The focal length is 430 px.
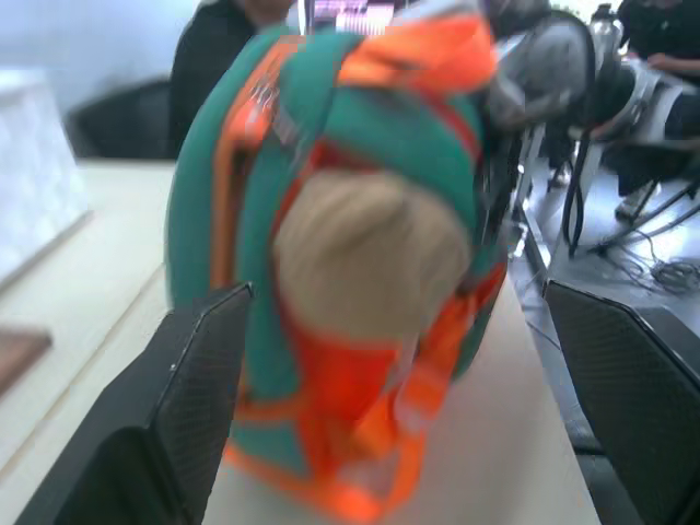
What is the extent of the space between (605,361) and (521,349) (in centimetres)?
30.2

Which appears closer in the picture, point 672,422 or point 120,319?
point 672,422

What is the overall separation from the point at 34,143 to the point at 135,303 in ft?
0.796

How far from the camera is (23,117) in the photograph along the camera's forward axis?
46.1 centimetres

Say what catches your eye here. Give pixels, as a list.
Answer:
- dark-clothed person [224, 48]

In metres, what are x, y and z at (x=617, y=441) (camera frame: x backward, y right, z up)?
(-0.076, 0.048, -0.032)

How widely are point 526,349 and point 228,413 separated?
0.330 m

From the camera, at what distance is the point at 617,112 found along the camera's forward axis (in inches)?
13.25

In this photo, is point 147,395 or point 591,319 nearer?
point 147,395

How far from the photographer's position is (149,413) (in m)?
0.056

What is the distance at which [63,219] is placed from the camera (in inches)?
20.34

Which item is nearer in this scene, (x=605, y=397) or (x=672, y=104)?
(x=605, y=397)

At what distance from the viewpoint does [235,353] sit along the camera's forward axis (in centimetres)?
8.8

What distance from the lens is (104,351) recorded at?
13.84 inches

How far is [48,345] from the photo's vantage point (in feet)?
1.171

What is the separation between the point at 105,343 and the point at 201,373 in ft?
1.132

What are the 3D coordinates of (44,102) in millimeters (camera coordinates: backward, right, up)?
(-489, -351, 187)

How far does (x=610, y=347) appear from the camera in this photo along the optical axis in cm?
7.7
